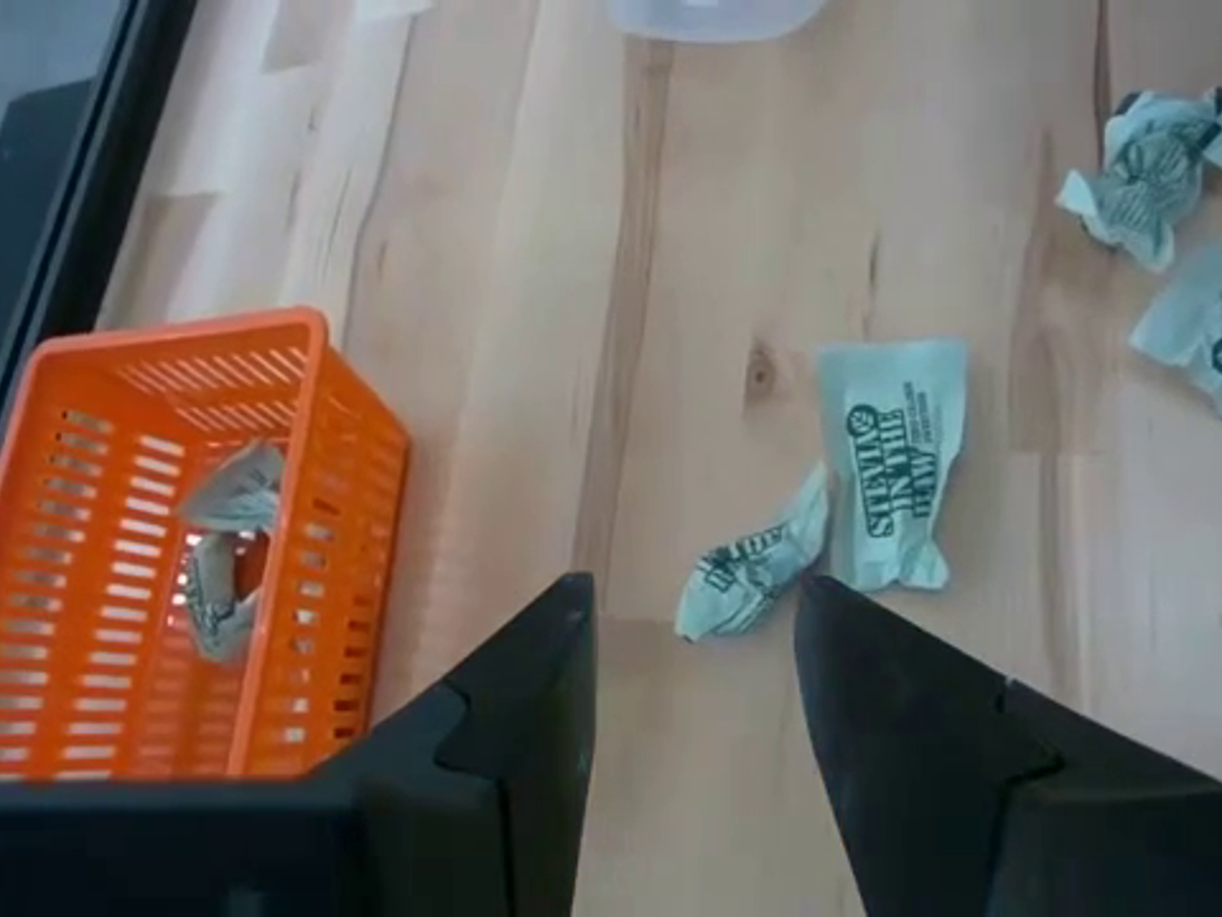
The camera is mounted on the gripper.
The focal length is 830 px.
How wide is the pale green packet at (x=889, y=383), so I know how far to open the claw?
Approx. 2.7 centimetres
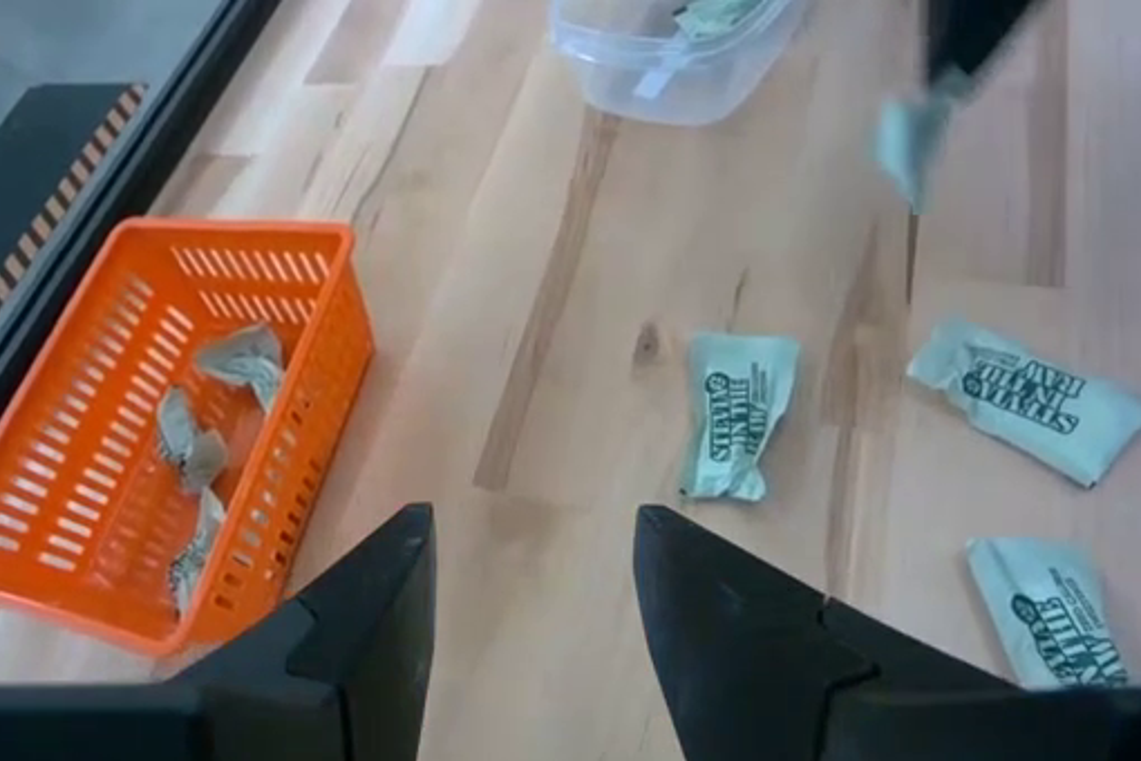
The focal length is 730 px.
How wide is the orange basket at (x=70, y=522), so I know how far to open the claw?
Approx. 11.4 centimetres
